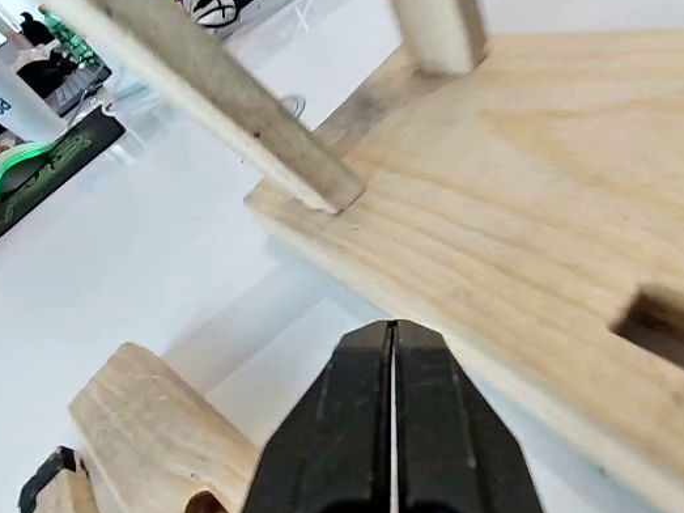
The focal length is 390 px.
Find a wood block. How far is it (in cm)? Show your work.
Position in the image: (174, 462)
Opposite edges: (115, 495), (235, 428)
Size in the image = sqrt((235 - 115)^2 + (495 - 428)^2) = 137 px
Physical size ≈ 4.3 cm
Distance from the camera = focal length * physical size / size in the image = 390 * 4.3 / 137 = 12.2 cm
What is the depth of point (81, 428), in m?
0.155
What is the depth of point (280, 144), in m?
0.143
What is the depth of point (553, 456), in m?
0.104
